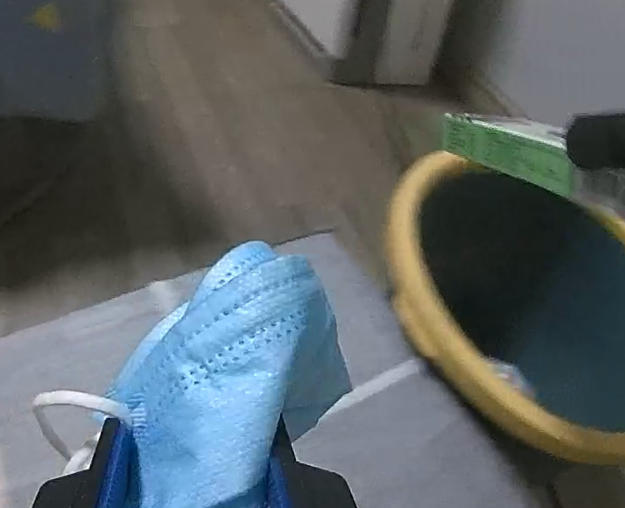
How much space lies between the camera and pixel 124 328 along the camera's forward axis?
11.07 inches

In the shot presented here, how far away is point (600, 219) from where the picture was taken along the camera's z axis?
1.371ft

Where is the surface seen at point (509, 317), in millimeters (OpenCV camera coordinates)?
(200, 59, 516)

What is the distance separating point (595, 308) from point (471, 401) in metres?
0.228

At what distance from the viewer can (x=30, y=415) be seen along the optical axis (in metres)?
0.235

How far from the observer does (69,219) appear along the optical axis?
0.630m

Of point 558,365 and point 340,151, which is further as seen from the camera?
point 340,151

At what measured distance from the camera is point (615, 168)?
6.34 inches

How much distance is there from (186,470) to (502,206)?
40.2cm

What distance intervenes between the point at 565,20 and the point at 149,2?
905 mm

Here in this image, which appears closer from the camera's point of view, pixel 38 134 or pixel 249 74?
pixel 38 134

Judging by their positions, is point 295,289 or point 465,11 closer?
point 295,289

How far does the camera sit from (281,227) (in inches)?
27.42

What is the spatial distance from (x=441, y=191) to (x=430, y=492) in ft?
0.735

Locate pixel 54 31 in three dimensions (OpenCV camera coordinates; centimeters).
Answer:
(-23.8, -22.3, 44.9)

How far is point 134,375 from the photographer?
0.117 metres

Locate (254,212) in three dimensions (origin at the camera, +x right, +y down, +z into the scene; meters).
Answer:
(-0.076, -0.055, 0.706)

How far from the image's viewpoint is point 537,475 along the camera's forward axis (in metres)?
0.281

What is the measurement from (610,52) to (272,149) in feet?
1.864

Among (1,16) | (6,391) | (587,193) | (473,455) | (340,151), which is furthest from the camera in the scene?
(340,151)

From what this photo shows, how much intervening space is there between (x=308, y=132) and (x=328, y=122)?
0.182 feet

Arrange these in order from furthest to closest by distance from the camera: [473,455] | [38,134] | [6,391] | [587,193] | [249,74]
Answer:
[249,74] → [38,134] → [473,455] → [6,391] → [587,193]

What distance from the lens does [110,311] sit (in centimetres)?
28.7
